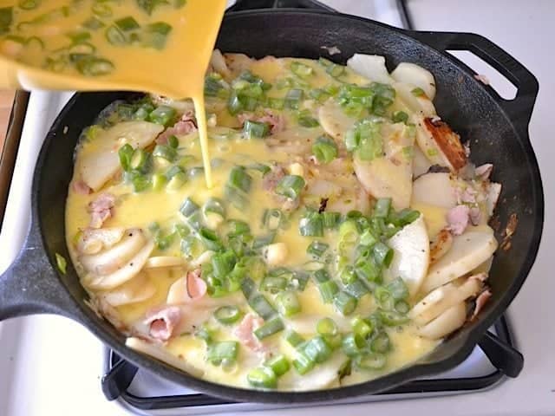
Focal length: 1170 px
Query: Estimate the distance between the camera and the white potato slice seen at (108, 150). A rough figure will do. Tell me briefly.
Result: Somewhere near 0.73 meters.
Query: Estimate the distance between the camera and the black skillet handle seen at (499, 64). A rough figure will do. Tell me briefly.
Result: Somewhere near 0.71 meters.
Query: Estimate the distance between the camera and the food in skillet. A rough figure will do. Tell me briefly.
Result: Somewhere near 0.69 meters.
Query: Estimate the distance between the camera and the point at (142, 332). A rough figure will do. Tell me briefly.
Result: Somewhere near 0.66 meters.
Query: Estimate the distance between the camera and the point at (91, 181). A rough figure will do. Tell me briefly.
Result: Somewhere near 0.71 meters.
Query: Estimate the distance between the camera and the point at (16, 279). A rough figure will do. Tell me briefly.
Result: Somewhere near 0.62 meters.
